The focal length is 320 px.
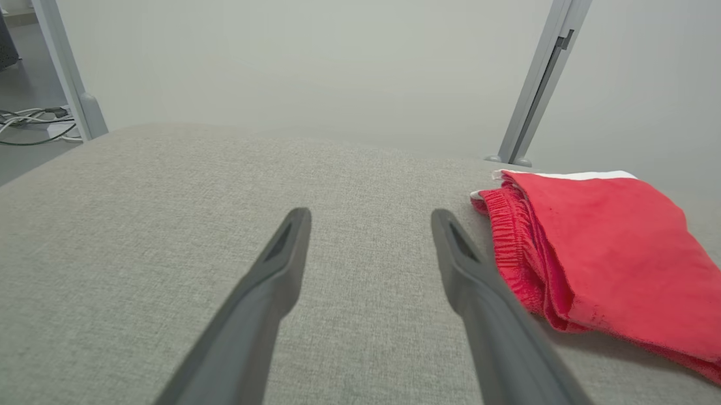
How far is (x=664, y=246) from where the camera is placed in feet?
0.632

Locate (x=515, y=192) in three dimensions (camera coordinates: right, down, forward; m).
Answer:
(0.119, -0.008, 0.238)

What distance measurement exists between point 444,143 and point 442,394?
0.587m

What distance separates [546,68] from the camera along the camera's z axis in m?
0.578

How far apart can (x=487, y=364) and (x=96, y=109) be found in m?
1.026

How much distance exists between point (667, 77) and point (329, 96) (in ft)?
2.150

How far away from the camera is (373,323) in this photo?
0.188 m

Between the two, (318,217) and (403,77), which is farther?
(403,77)

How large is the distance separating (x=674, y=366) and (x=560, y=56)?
0.571 meters

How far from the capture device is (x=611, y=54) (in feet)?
1.770

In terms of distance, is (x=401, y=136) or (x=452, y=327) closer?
(x=452, y=327)

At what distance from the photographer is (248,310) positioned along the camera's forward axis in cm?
7.0

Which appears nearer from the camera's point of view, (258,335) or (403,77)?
(258,335)

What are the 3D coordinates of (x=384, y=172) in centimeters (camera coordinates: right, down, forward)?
(2.6, -3.2, 33.8)

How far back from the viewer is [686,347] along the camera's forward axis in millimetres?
152

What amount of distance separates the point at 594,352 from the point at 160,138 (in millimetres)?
458

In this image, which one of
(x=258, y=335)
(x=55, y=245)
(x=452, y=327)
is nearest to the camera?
(x=258, y=335)

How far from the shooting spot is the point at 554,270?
7.04 inches

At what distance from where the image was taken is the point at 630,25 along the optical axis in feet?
1.668

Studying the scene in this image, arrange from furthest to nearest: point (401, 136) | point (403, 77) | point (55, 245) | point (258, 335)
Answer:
point (401, 136) → point (403, 77) → point (55, 245) → point (258, 335)

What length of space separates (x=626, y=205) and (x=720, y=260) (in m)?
0.129

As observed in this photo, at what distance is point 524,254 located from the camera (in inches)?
7.68

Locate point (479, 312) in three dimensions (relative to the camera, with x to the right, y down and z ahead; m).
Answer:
(0.026, 0.024, 0.070)
